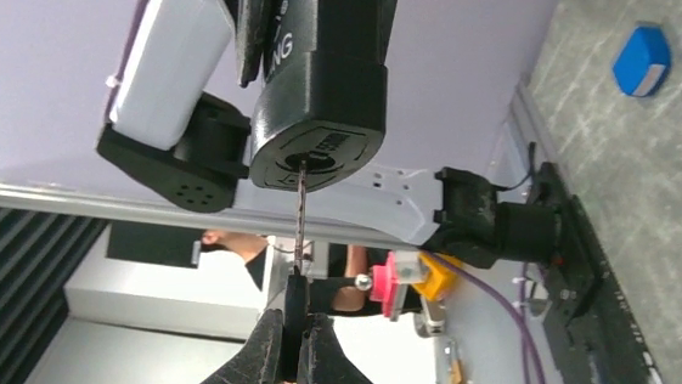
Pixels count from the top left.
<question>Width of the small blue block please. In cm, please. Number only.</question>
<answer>4.3</answer>
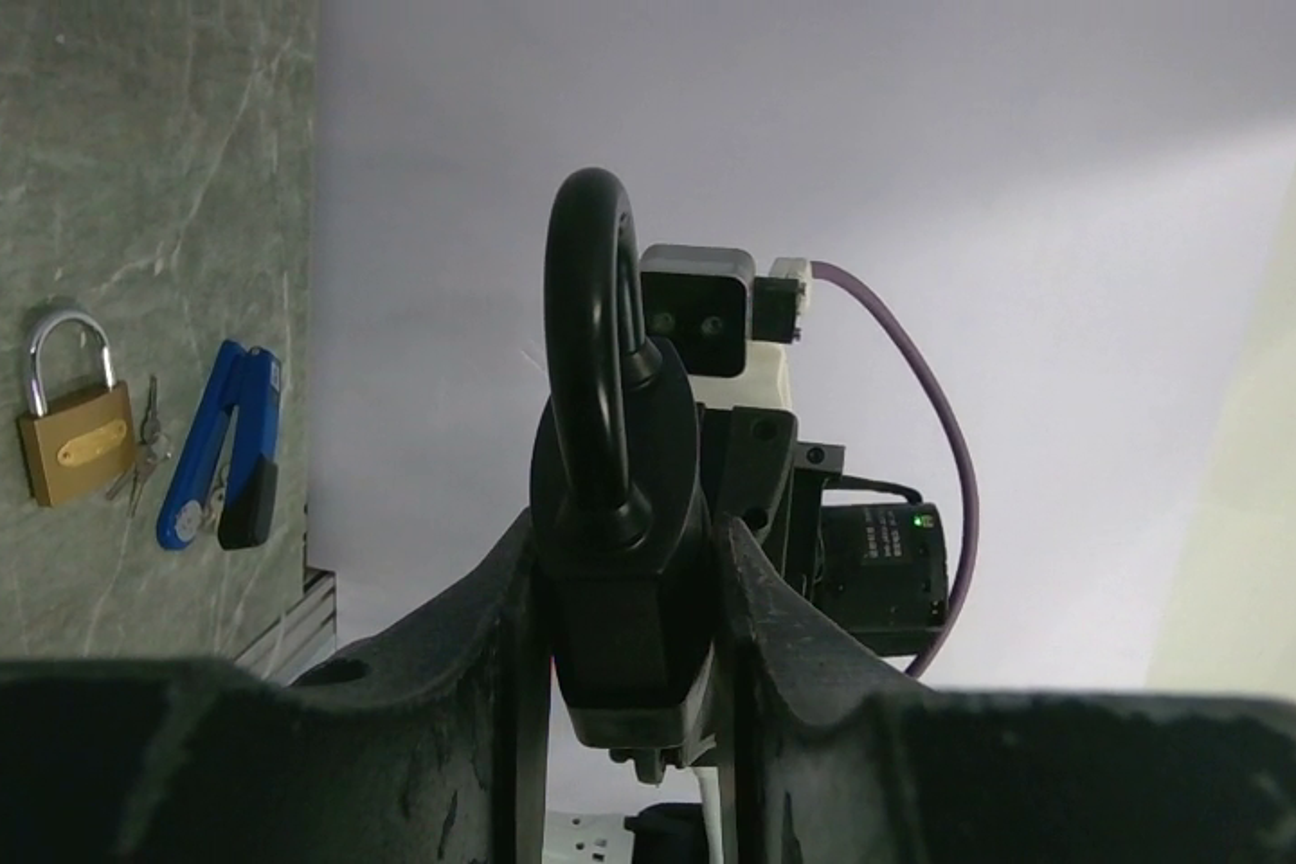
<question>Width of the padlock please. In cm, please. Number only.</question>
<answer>5.4</answer>
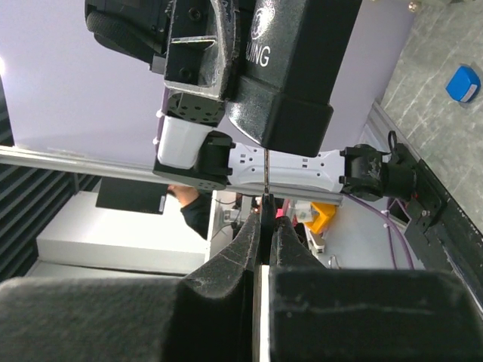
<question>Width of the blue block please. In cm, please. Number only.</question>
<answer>4.5</answer>
